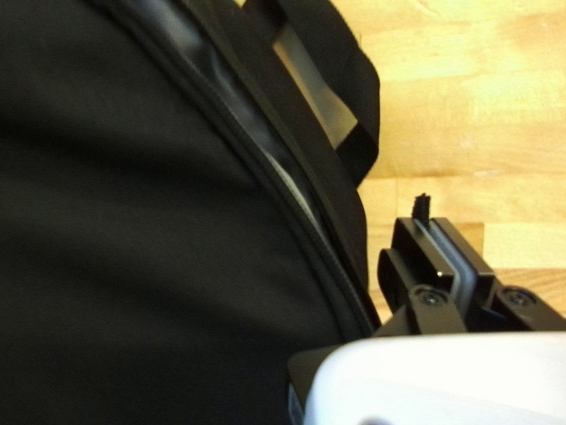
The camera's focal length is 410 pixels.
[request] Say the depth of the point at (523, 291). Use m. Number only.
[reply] 0.121
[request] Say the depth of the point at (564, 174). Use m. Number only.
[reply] 0.248
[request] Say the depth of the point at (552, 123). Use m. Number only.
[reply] 0.243
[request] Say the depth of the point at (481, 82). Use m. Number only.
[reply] 0.243
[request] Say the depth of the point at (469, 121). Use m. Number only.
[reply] 0.248
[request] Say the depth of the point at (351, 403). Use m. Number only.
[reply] 0.070
